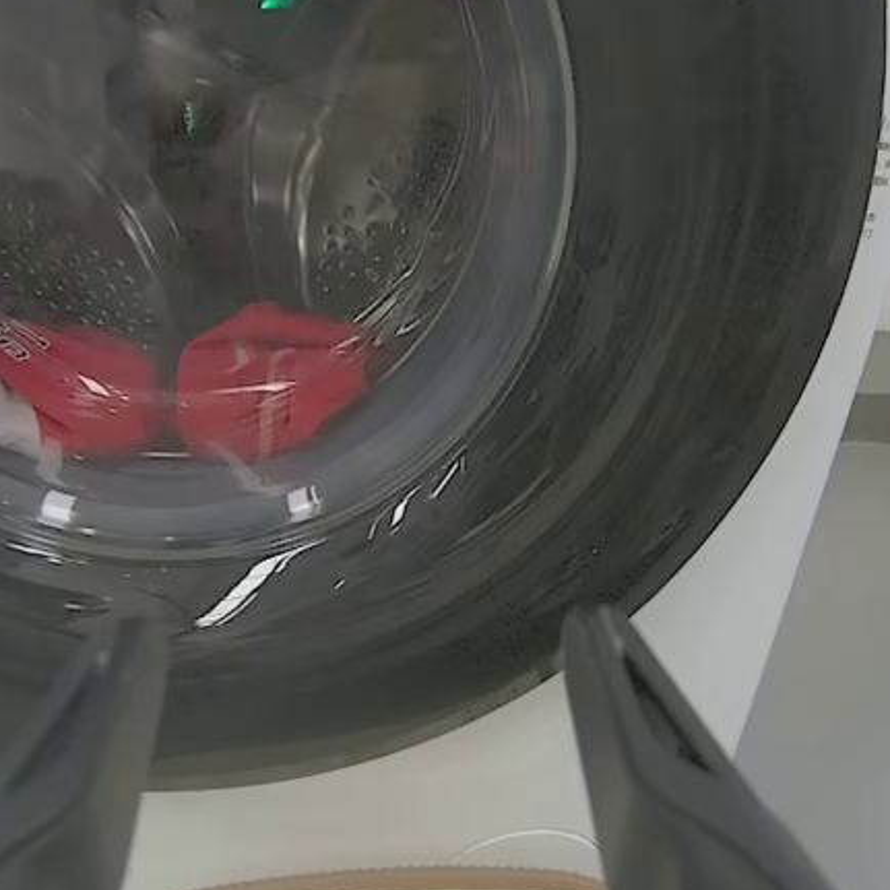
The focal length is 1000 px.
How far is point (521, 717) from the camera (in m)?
0.482
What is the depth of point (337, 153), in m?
0.392
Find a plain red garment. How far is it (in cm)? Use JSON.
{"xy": [271, 376], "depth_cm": 45.7}
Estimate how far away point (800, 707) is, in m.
0.824
